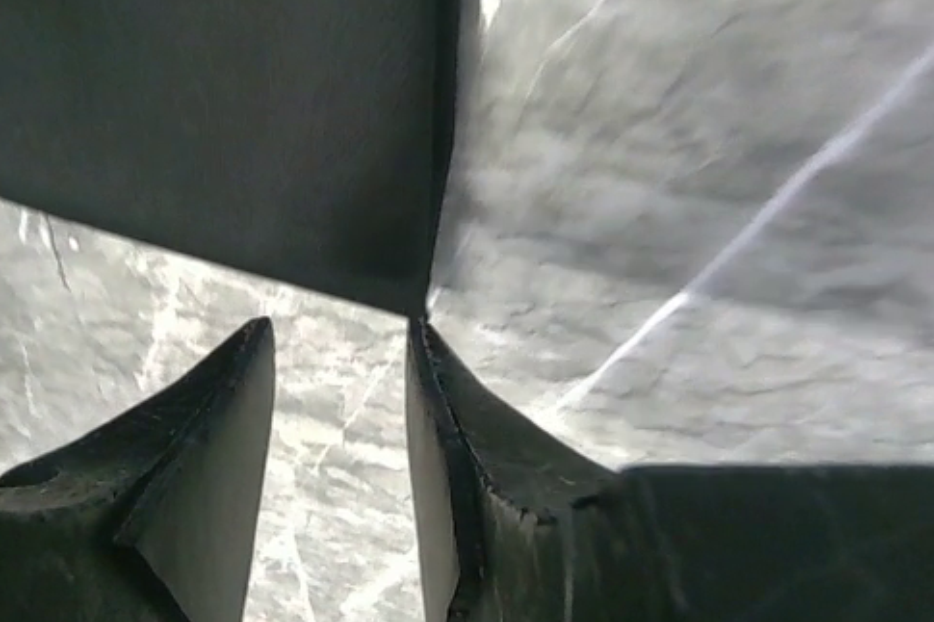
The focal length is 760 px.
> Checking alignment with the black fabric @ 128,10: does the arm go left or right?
Left.
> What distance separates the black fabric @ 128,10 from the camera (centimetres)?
16.6 cm.
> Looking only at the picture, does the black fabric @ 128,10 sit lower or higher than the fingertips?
Higher.
